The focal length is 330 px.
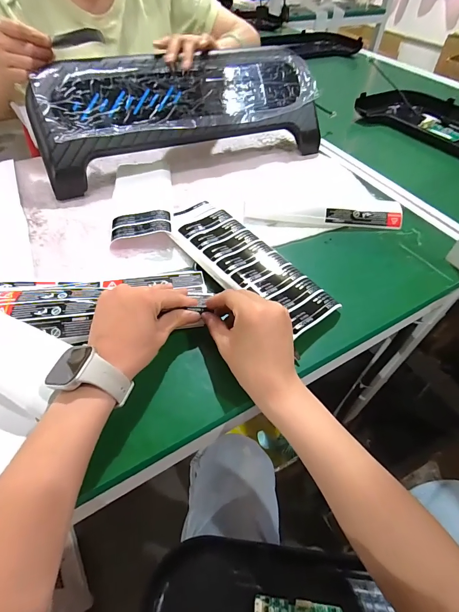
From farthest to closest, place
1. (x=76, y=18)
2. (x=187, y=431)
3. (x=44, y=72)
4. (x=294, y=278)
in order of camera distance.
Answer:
(x=76, y=18) > (x=44, y=72) > (x=294, y=278) > (x=187, y=431)

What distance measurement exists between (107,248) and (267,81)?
1.334 feet

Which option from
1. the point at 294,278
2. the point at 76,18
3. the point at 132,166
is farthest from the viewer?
the point at 76,18

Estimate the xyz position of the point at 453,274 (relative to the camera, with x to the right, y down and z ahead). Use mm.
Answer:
(304, -43, 450)

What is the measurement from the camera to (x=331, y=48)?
117.7 cm

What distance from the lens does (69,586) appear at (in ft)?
2.502

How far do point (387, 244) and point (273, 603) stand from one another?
0.474 metres

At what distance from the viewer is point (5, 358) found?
1.018 ft

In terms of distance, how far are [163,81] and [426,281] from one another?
494 millimetres

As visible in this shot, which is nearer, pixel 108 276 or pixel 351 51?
pixel 108 276

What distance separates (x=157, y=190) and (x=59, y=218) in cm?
15.2

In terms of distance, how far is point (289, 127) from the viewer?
1.978ft

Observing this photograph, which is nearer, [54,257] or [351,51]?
[54,257]

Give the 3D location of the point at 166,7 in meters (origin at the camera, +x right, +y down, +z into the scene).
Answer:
(-0.135, -0.639, 0.711)

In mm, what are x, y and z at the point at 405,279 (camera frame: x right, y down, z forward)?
(249, -37, 467)

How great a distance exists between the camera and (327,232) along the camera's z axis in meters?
0.500

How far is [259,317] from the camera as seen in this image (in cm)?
28.9

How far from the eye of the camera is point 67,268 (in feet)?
1.380

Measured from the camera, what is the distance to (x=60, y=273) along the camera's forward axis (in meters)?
0.416

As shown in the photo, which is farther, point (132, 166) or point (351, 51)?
point (351, 51)

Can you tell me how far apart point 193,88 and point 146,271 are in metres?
0.326

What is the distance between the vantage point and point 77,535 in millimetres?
870

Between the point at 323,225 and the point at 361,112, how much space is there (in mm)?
471
